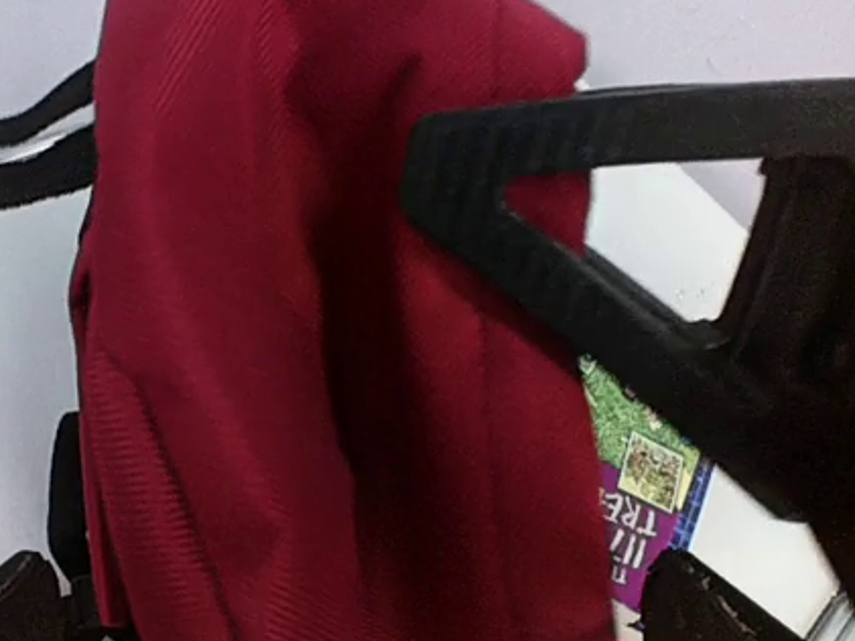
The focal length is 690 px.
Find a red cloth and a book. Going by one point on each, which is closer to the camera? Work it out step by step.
Red cloth: pixel (344, 465), depth ≈ 10.6 cm
Book: pixel (654, 475), depth ≈ 35.1 cm
Depths: 10.6 < 35.1
Answer: red cloth
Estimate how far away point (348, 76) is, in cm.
11.2
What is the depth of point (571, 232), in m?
0.10
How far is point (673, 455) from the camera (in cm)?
36.1
